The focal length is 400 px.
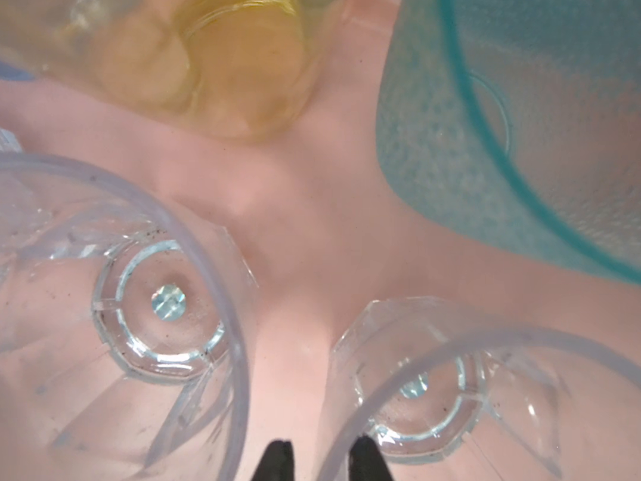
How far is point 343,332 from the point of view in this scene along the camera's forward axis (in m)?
0.167

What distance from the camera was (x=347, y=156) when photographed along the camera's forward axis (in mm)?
163

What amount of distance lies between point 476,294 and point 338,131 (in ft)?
0.278

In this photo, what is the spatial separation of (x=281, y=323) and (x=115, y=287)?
0.068 m

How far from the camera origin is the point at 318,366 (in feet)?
0.549

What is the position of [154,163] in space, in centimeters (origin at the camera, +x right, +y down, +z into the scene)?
(-6.7, -2.9, 16.1)

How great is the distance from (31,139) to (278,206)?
0.101 meters

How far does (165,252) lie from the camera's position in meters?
0.163

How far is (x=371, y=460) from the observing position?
84mm

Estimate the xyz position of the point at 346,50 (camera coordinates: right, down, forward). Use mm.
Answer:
(10, -72, 161)

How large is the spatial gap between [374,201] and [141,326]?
10.6 centimetres

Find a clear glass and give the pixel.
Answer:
[503,462]

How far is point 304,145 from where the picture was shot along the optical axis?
0.162 metres

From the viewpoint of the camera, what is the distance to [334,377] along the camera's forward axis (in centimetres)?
16.5

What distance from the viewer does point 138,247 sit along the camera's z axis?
16.1 cm
